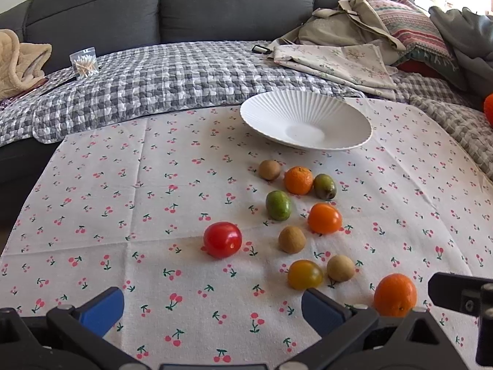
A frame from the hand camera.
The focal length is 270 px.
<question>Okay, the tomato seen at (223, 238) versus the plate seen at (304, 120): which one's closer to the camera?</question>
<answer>tomato</answer>
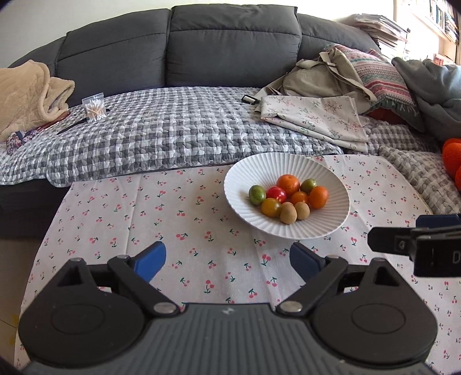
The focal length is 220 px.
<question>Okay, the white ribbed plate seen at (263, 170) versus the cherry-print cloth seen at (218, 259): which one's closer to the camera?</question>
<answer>cherry-print cloth</answer>
